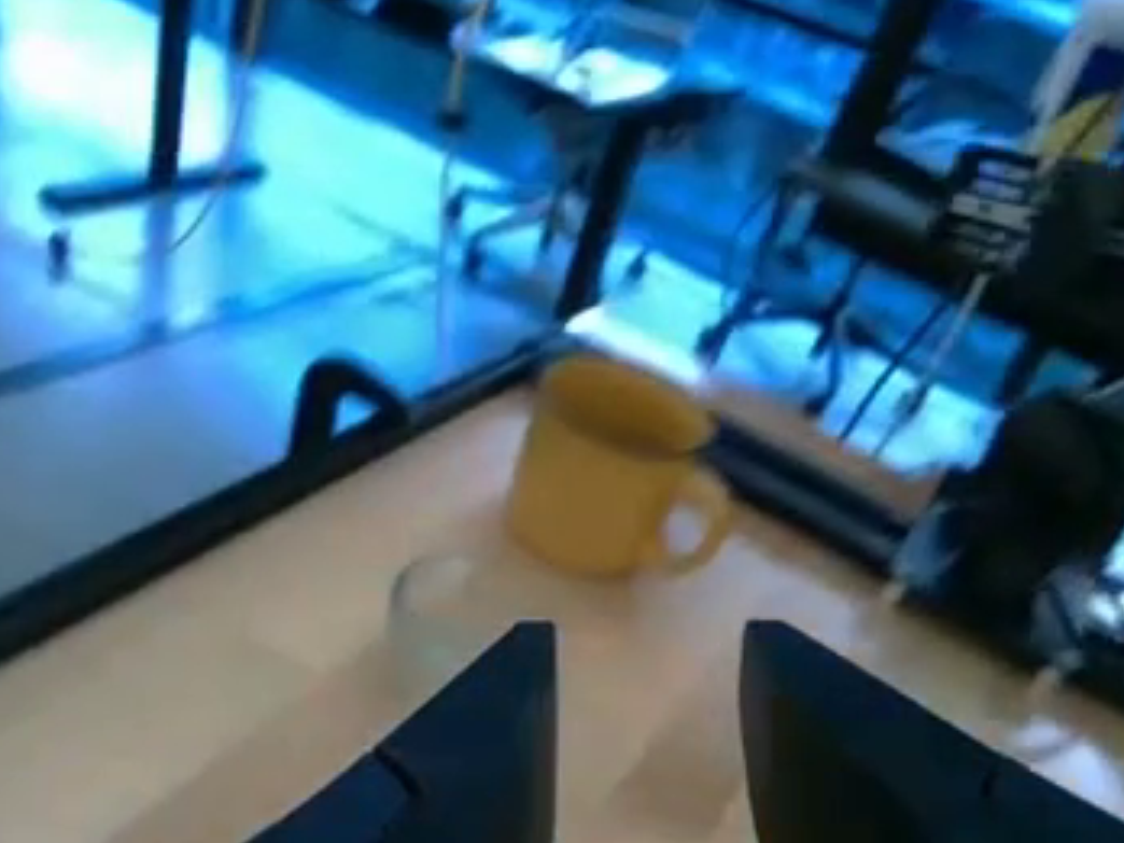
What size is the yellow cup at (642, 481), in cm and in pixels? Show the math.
Physical span ≈ 12.2 cm
Endpoints: (525, 448), (730, 506)
Apparent span = √((730 - 525)² + (506 - 448)²) = 213 px
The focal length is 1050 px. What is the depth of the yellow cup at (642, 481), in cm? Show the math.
Depth = focal length · physical span / apparent span = 1050 · 12.2 / 213 = 60.1 cm
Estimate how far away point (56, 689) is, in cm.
45.3
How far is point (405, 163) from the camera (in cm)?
383.7
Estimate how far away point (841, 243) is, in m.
1.03
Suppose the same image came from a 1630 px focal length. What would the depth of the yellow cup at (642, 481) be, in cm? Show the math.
Depth = focal length · physical span / apparent span = 1630 · 12.2 / 213 = 93.4 cm
